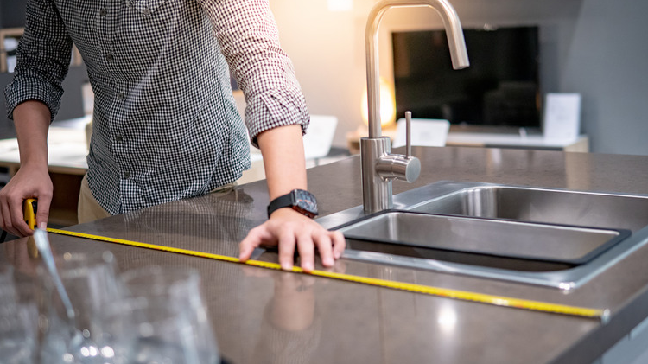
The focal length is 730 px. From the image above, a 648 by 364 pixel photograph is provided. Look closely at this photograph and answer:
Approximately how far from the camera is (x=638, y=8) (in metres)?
4.05

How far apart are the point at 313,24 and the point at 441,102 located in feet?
4.14

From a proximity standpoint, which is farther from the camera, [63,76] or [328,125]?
[328,125]

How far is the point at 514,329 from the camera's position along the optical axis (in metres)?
0.69

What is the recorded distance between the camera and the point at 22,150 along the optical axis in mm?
1450

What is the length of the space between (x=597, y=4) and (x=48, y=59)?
138 inches

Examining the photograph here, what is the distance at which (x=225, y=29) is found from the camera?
1.19 metres

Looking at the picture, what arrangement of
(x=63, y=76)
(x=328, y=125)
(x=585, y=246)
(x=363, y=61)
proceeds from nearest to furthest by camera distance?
(x=585, y=246), (x=63, y=76), (x=328, y=125), (x=363, y=61)

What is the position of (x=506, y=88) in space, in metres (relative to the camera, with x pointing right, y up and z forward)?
(1.14, 0.58, 4.51)

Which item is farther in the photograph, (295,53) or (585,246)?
(295,53)

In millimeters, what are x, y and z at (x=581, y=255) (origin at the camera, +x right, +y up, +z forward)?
(365, -104, 1024)

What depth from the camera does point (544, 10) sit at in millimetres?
4376

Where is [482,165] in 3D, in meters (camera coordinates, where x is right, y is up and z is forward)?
(0.35, 0.04, 1.59)

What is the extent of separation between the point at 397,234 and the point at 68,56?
0.86 metres

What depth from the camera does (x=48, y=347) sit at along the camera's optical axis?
0.55 meters

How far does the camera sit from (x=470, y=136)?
4.59m

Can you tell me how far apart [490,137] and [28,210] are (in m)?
3.53

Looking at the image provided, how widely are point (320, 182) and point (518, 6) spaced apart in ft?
11.1

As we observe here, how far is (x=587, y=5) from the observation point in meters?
4.22

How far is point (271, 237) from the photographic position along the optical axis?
3.26 ft

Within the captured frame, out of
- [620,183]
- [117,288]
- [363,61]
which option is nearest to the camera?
[117,288]

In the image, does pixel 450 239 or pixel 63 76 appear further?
pixel 63 76

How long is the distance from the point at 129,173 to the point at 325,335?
87 centimetres
